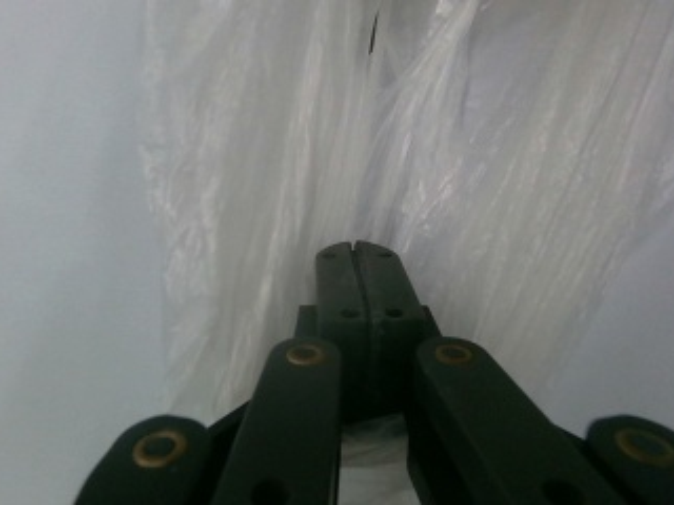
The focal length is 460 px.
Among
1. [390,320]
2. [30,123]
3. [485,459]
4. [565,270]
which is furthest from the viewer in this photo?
[30,123]

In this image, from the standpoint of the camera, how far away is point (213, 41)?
4.59 inches

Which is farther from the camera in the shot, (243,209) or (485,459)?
(243,209)

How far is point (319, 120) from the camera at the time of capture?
0.11 metres

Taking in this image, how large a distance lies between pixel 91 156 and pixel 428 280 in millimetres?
103

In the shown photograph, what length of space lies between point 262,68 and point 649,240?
0.09 metres

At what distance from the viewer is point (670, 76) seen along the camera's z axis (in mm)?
100

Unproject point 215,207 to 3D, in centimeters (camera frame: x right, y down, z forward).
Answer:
(-3.0, -1.1, 11.0)

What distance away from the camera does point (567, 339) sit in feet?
0.32

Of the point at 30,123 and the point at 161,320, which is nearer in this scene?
the point at 161,320

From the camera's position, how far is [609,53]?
0.334ft

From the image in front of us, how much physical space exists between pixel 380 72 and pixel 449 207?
37mm

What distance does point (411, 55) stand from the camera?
0.11 m

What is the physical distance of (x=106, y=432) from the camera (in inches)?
4.57

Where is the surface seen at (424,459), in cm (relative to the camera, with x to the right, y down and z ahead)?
(1.4, 3.2, 7.2)

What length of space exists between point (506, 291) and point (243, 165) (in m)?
0.07

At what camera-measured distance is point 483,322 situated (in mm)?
101

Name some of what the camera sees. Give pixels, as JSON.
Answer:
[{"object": "crinkled film", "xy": [285, 190]}]
